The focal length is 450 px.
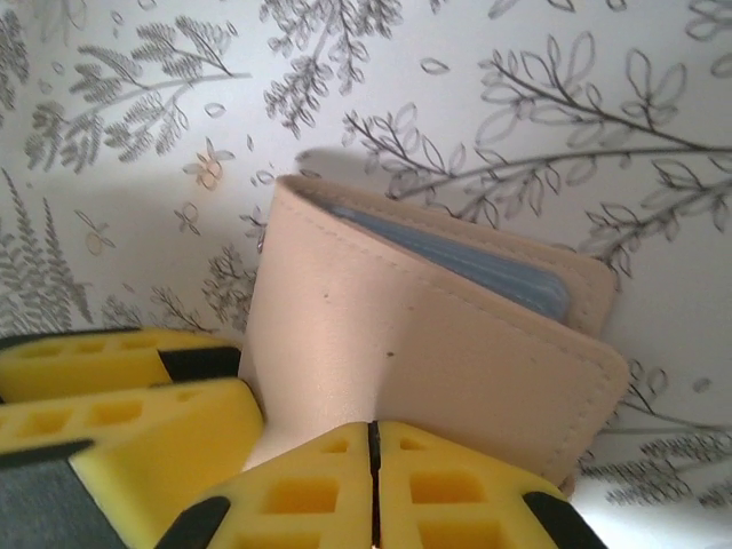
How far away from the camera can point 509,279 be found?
8.4 centimetres

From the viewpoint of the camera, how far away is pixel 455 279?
80 millimetres

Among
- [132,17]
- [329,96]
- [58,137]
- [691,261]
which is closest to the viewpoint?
[691,261]

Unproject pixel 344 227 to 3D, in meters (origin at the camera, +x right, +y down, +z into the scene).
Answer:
(-0.005, -0.009, 0.090)

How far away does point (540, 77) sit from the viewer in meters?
0.081

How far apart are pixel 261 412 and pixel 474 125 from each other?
0.275 feet

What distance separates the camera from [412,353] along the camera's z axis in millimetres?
86

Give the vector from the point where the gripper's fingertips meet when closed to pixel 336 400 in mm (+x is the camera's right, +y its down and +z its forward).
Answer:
(-8, -8, 4)

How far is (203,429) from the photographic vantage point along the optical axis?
0.303ft

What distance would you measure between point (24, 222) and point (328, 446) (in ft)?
0.556

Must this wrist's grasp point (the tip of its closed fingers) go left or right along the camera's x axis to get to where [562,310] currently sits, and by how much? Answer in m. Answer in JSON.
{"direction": "right", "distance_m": 0.035}

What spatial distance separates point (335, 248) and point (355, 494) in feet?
0.151

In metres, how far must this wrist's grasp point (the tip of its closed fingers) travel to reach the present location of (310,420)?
0.018

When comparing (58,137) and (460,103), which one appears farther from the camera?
(58,137)

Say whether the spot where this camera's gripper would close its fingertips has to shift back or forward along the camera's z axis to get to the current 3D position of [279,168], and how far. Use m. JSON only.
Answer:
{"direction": "forward", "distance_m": 0.019}

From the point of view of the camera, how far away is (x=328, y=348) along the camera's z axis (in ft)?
0.313

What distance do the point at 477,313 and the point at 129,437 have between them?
0.066m

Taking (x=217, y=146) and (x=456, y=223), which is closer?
(x=456, y=223)

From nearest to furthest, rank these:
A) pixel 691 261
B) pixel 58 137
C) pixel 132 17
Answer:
pixel 691 261 < pixel 132 17 < pixel 58 137

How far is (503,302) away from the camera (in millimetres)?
78

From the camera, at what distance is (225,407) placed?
0.099m

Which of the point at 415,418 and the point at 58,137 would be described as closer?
the point at 415,418

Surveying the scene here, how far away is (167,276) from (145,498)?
77mm

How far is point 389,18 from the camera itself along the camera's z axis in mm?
91

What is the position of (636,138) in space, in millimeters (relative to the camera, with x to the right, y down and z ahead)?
(46, -23, 76)

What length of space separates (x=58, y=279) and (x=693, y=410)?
0.204 meters

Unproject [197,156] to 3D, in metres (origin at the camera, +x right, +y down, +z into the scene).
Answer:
(-0.048, -0.033, 0.124)
